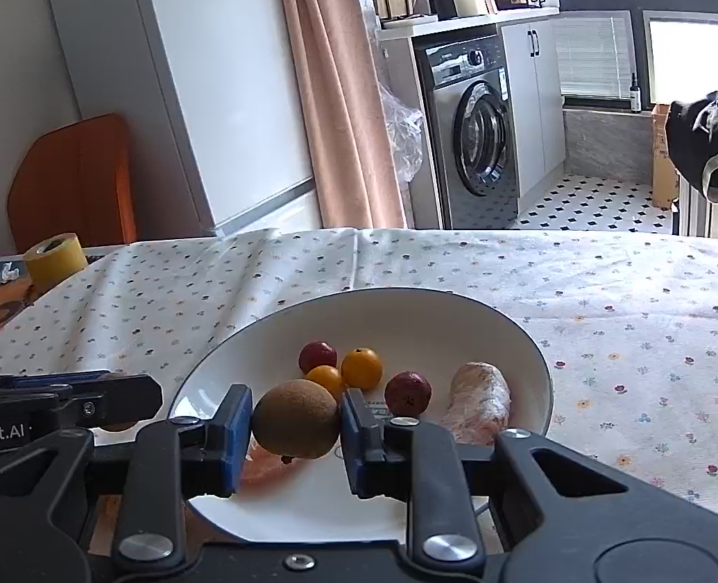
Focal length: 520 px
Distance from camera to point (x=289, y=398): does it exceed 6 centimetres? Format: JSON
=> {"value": true}
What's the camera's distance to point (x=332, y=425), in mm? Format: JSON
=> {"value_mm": 123}
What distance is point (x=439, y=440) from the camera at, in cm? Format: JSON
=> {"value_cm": 9.2}
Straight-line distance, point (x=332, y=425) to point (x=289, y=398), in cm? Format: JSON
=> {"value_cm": 1.3}
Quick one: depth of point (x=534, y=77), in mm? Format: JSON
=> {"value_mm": 2193}
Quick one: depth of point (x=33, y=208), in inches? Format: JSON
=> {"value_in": 46.3}
